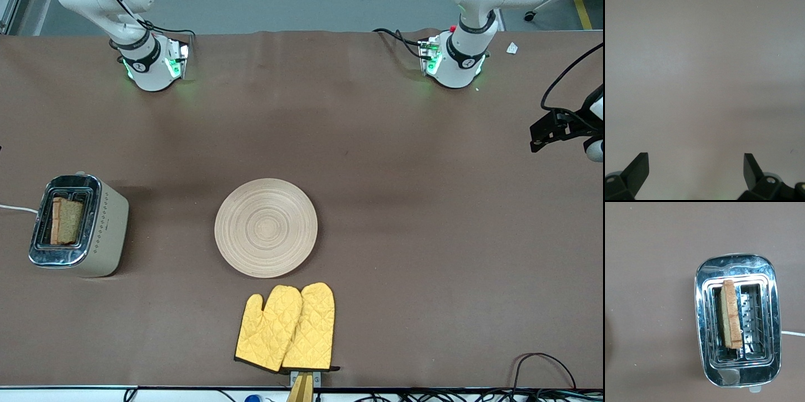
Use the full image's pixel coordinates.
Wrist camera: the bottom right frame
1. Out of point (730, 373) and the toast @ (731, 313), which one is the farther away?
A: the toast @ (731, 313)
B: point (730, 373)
B
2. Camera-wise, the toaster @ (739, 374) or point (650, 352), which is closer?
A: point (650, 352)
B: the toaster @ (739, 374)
B
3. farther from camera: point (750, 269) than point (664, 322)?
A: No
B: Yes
A
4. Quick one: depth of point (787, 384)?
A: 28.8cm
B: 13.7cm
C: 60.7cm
C
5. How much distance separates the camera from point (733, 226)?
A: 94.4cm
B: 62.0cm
B
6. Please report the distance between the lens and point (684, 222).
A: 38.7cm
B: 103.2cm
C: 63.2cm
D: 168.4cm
C
